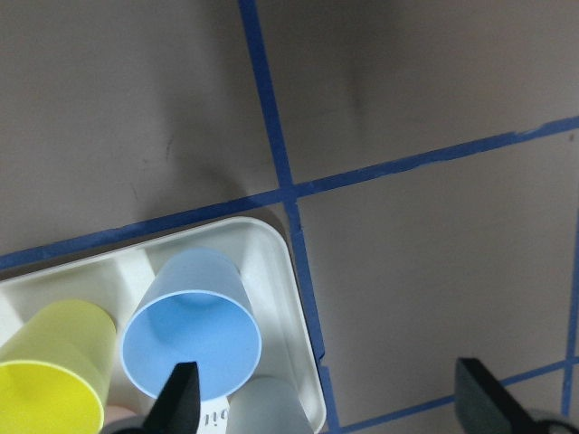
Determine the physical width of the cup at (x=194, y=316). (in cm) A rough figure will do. 7 centimetres
